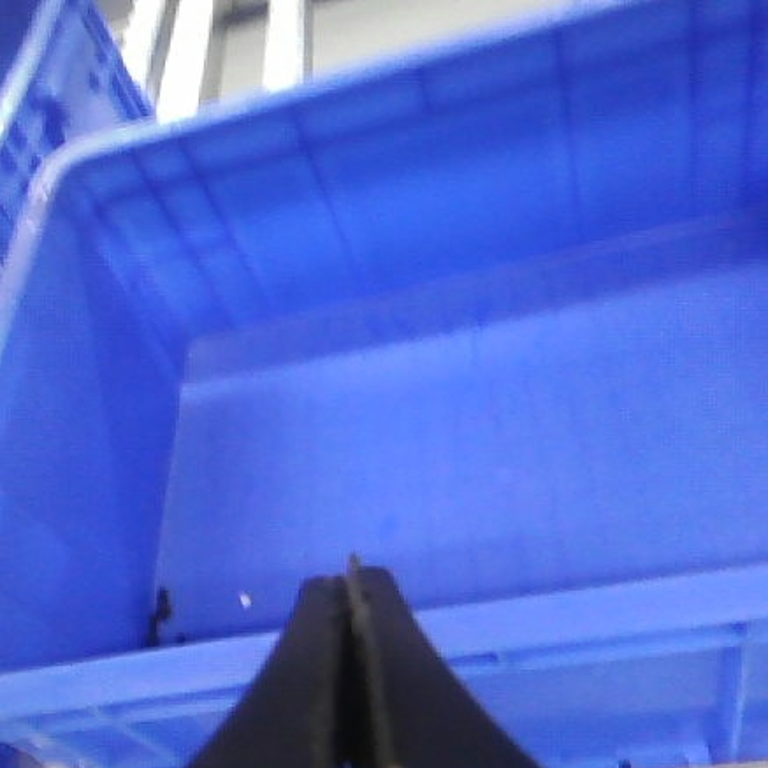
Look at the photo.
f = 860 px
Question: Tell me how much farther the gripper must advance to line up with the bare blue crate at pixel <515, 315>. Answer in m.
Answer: 0.416

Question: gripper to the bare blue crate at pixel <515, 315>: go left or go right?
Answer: right

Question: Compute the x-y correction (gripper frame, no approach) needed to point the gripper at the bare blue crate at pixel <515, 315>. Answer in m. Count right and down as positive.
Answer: (0.106, 0.065)

